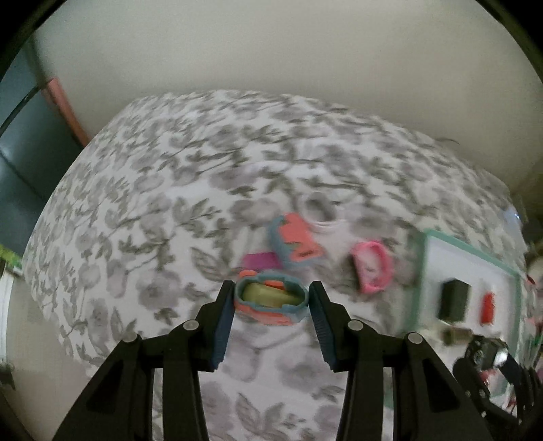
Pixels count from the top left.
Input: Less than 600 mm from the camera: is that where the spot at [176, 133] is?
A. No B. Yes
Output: B
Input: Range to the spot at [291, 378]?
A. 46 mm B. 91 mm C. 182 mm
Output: C
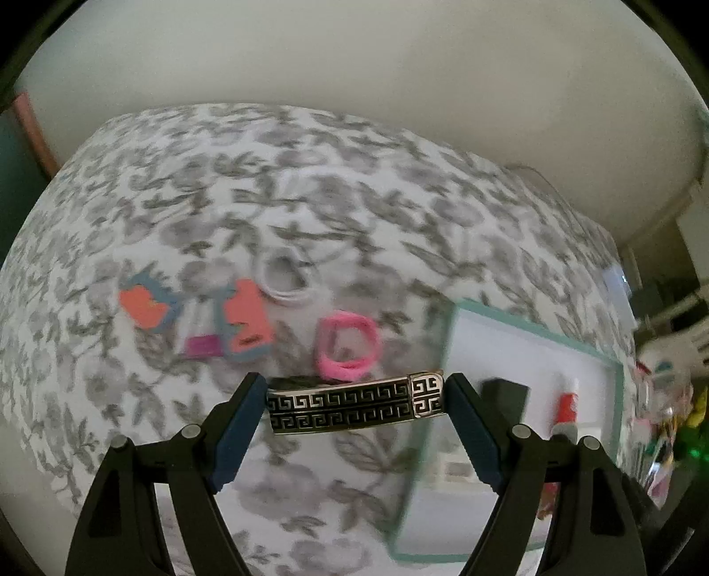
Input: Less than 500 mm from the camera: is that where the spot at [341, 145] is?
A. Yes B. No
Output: A
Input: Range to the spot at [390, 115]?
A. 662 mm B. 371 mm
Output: B
